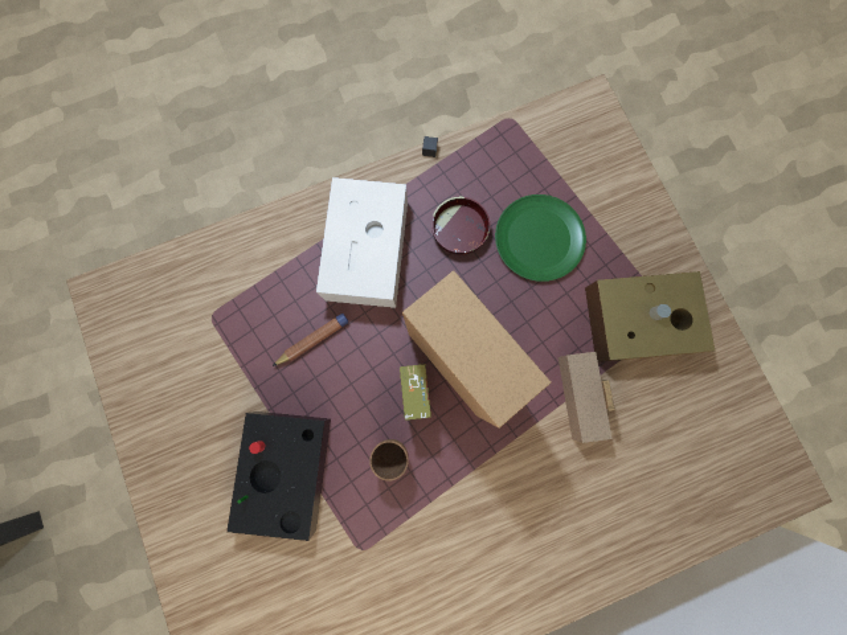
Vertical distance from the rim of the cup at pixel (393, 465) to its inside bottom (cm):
6 centimetres
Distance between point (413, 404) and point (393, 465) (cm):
13 centimetres
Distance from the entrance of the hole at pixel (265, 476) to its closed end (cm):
2 centimetres
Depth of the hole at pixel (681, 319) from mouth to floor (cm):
5 centimetres
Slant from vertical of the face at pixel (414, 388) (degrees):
90°
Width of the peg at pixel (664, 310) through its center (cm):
2 centimetres
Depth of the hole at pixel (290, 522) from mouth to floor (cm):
1 centimetre
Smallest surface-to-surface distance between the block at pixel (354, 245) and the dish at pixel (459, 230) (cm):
4 centimetres
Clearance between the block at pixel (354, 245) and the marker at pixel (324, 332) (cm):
2 centimetres
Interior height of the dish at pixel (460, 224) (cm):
2 centimetres
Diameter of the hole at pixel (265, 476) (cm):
4 centimetres
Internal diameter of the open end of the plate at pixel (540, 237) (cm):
14 centimetres
